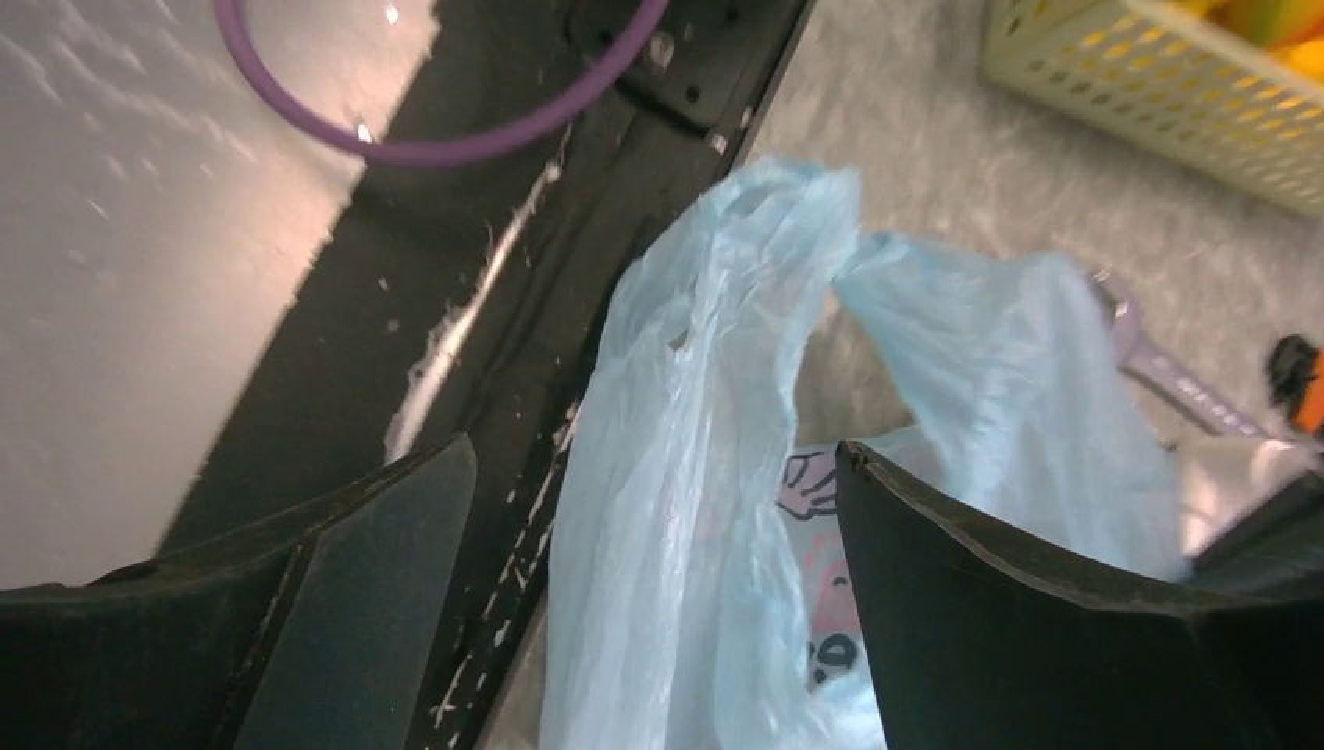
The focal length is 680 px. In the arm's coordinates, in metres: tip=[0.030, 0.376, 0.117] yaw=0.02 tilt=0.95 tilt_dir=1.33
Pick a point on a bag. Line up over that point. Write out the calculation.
Bag: at (1064, 449)
Going straight down, the gripper lands at: (557, 431)
Error right in the image ~ 0.128 m
Error up in the image ~ -0.003 m
Image right, in the arm's axes = (cos(yaw), sin(yaw)) = (cos(0.02), sin(0.02)) = (1.000, 0.020)
Image up, in the arm's axes = (-sin(yaw), cos(yaw)) = (-0.020, 1.000)
Move = error right * image right + error up * image up = 0.128 * (1.000, 0.020) + (-0.003) * (-0.020, 1.000) = (0.128, 0.000) m
Goal = tip + move = (0.030, 0.376) + (0.128, 0.000) = (0.158, 0.376) m
Distance to move = sqrt(0.128**2 + 0.000**2) = 0.128 m
Lined up before moving (within 0.02 m)? 0.128 >= 0.02, so no
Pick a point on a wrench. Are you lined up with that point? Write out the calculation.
Wrench: at (1146, 363)
Going straight down, the gripper lands at: (557, 431)
Error right in the image ~ 0.321 m
Error up in the image ~ 0.031 m
Image right, in the arm's axes = (cos(yaw), sin(yaw)) = (cos(0.02), sin(0.02)) = (1.000, 0.020)
Image up, in the arm's axes = (-sin(yaw), cos(yaw)) = (-0.020, 1.000)
Move = error right * image right + error up * image up = 0.321 * (1.000, 0.020) + 0.031 * (-0.020, 1.000) = (0.320, 0.037) m
Goal = tip + move = (0.030, 0.376) + (0.320, 0.037) = (0.350, 0.413) m
Distance to move = sqrt(0.320**2 + 0.037**2) = 0.322 m
Lined up (within 0.02 m)? 0.322 >= 0.02, so no
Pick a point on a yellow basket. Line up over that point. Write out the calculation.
Yellow basket: at (1118, 61)
Going straight down, the gripper lands at: (557, 431)
Error right in the image ~ 0.241 m
Error up in the image ~ 0.162 m
Image right, in the arm's axes = (cos(yaw), sin(yaw)) = (cos(0.02), sin(0.02)) = (1.000, 0.020)
Image up, in the arm's axes = (-sin(yaw), cos(yaw)) = (-0.020, 1.000)
Move = error right * image right + error up * image up = 0.241 * (1.000, 0.020) + 0.162 * (-0.020, 1.000) = (0.238, 0.167) m
Goal = tip + move = (0.030, 0.376) + (0.238, 0.167) = (0.268, 0.543) m
Distance to move = sqrt(0.238**2 + 0.167**2) = 0.291 m
Lined up before moving (within 0.02 m)? 0.291 >= 0.02, so no
